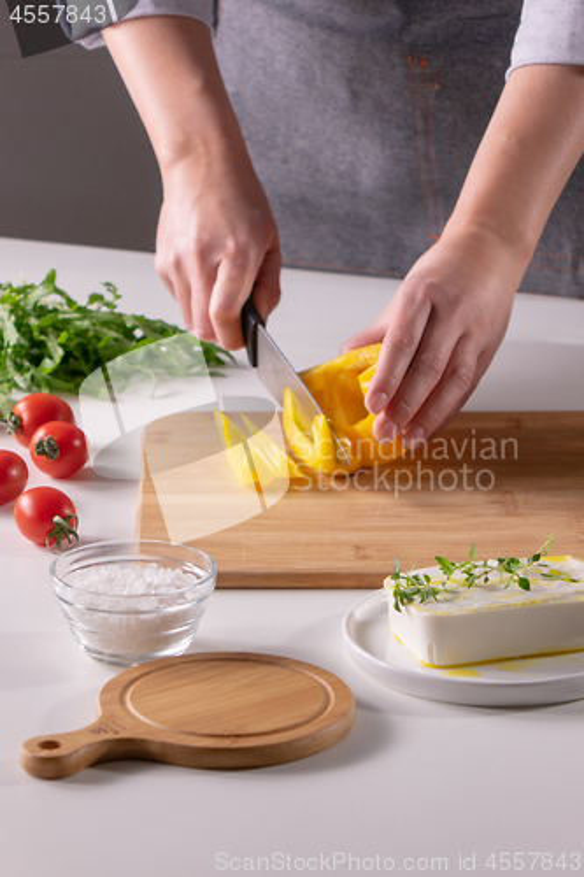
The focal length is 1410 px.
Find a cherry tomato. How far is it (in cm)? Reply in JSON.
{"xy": [37, 414], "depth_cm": 95.9}
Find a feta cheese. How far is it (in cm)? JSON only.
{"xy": [495, 616], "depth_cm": 65.4}
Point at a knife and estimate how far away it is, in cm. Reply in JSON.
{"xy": [279, 370], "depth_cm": 91.7}
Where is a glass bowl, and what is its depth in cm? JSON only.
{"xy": [134, 597], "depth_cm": 65.3}
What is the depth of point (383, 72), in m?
1.24
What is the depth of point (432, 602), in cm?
66.0
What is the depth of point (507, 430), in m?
1.00
